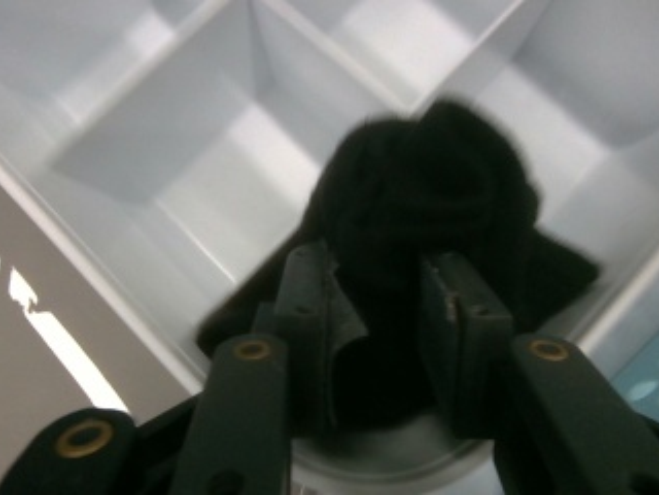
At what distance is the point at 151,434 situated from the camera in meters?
0.064

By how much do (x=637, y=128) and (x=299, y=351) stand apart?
163 mm

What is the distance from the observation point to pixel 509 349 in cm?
7.4

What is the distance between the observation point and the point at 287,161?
0.568ft

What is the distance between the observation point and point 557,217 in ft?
0.551

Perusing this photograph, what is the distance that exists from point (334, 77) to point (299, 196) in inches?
2.03

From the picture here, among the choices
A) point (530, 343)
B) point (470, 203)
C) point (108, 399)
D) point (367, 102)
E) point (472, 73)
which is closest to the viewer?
point (530, 343)

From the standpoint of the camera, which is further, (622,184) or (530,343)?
(622,184)

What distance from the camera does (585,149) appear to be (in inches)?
6.77

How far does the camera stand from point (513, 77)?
177 millimetres

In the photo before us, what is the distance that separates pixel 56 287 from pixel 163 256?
0.048 meters

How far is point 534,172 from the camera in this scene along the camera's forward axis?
6.74 inches

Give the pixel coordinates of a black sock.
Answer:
(431, 225)

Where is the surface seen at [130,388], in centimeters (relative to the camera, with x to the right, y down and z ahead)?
(-7.2, 5.2, 16.2)

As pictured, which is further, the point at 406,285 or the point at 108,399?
the point at 108,399

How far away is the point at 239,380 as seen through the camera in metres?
0.065

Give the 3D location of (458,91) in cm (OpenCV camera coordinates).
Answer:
(4.2, -5.0, 14.5)

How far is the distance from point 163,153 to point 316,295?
0.100 m
